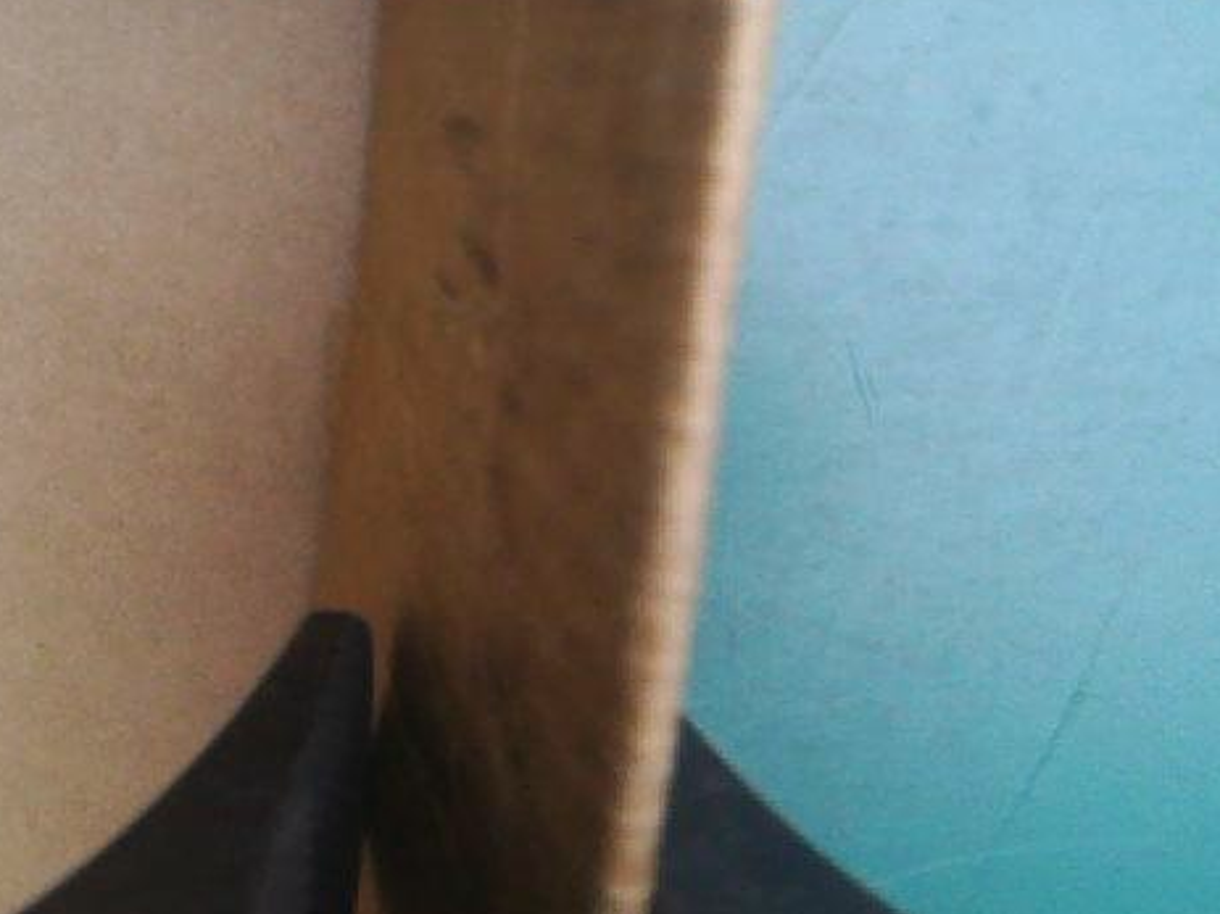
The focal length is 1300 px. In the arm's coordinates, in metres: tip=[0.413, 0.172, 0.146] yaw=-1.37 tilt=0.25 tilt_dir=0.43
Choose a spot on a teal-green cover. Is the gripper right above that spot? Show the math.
Teal-green cover: at (999, 322)
Going straight down, the gripper lands at: (476, 539)
Offset right in the image ≈ 0.071 m
Offset up in the image ≈ 0.033 m
Image right, in the arm's axes = (cos(yaw), sin(yaw)) = (cos(-1.37), sin(-1.37)) = (0.199, -0.980)
Image up, in the arm's axes = (-sin(yaw), cos(yaw)) = (0.980, 0.199)
Move = offset right · image right + offset up · image up = 0.071 · (0.199, -0.980) + 0.033 · (0.980, 0.199) = (0.046, -0.063) m
Goal = tip + move = (0.413, 0.172) + (0.046, -0.063) = (0.459, 0.109) m
Distance to move = √(0.046² + (-0.063)²) = 0.078 m
Lined up (within 0.02 m)? 0.078 ≥ 0.02, so no
